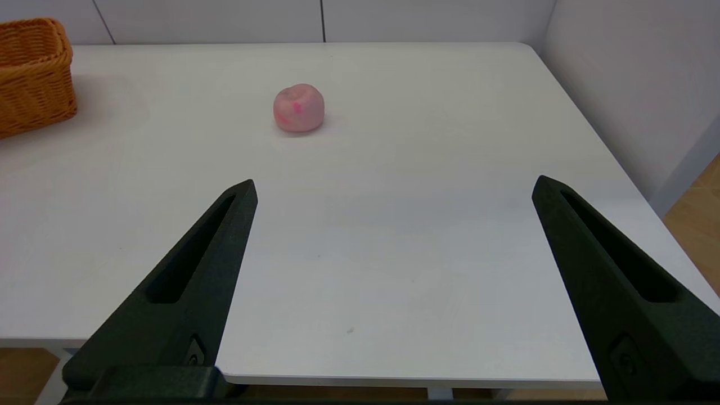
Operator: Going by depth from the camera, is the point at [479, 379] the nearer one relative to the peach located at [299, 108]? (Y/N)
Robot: Y
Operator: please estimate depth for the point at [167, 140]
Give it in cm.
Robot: 45.3 cm
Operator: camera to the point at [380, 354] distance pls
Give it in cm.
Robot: 25.2 cm
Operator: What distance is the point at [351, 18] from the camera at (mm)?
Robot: 651 mm
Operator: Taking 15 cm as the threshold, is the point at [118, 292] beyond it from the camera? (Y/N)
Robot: Y
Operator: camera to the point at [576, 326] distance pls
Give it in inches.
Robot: 10.4 in
